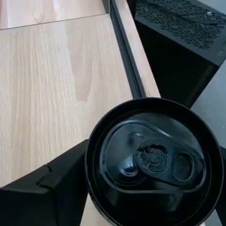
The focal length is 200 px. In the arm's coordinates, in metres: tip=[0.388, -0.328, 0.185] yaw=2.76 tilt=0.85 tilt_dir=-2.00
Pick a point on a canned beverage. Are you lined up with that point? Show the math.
Canned beverage: pixel (151, 164)
Spot straight below the gripper: (147, 148)
Offset right in the picture ≈ -0.005 m
Offset up in the picture ≈ -0.017 m
Picture right, in the arm's axes = (cos(yaw), sin(yaw)) = (cos(2.76), sin(2.76)) = (-0.928, 0.372)
Picture up, in the arm's axes = (-sin(yaw), cos(yaw)) = (-0.372, -0.928)
Move = offset right · picture right + offset up · picture up = -0.005 · (-0.928, 0.372) + (-0.017) · (-0.372, -0.928) = (0.011, 0.014) m
Target = tip + move = (0.388, -0.328) + (0.011, 0.014) = (0.399, -0.314) m
Length of the move = √(0.011² + 0.014²) = 0.018 m
Lined up (within 0.02 m)? 0.018 < 0.02, so yes
